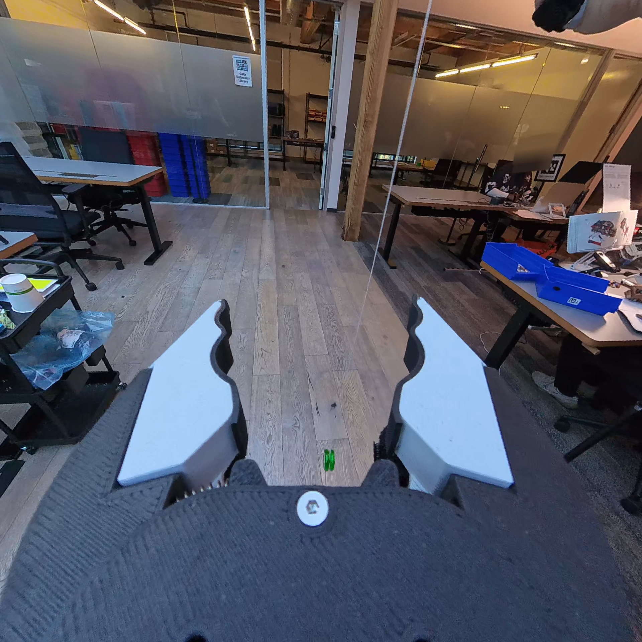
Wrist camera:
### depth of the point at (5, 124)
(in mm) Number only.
3629

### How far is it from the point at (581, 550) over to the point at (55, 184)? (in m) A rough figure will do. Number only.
3.23

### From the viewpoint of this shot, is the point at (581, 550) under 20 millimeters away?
No

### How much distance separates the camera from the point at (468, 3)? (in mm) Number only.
3310

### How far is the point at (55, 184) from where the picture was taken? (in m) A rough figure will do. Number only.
2.16

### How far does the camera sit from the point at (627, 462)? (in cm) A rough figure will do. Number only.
141

